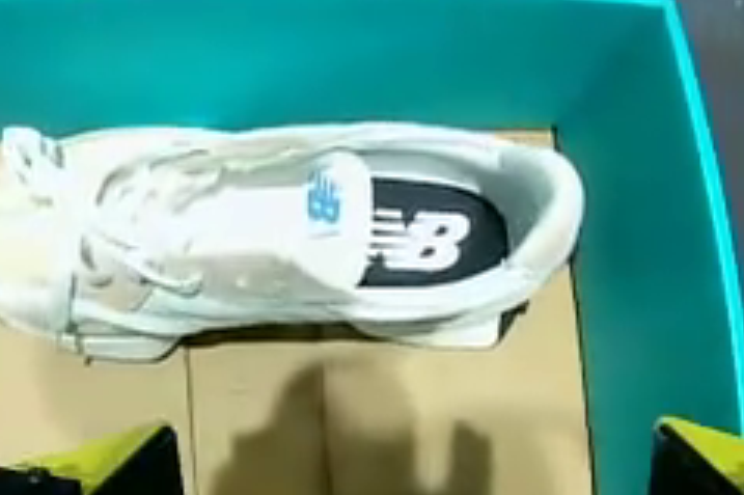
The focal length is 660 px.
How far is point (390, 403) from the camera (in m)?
0.32
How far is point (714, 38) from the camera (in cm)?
44.7
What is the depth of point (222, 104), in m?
0.31
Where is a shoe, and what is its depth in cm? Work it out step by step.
Location: (263, 231)
Opposite edges: (261, 127), (264, 323)
Apparent size = √((264 − 261)² + (323 − 127)²) = 196 px
True size ≈ 7.6 cm
Distance = focal length × true size ÷ apparent size = 660 × 7.6 ÷ 196 = 25.6 cm
